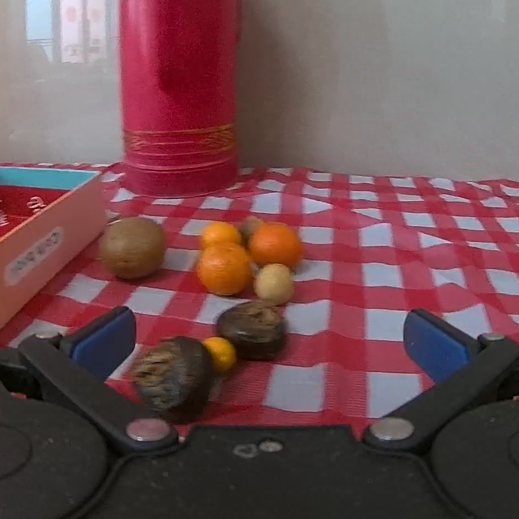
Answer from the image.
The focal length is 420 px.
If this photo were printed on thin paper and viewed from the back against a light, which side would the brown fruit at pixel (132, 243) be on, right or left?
right
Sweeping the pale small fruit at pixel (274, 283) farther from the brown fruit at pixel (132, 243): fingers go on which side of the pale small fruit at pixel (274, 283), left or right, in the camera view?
left
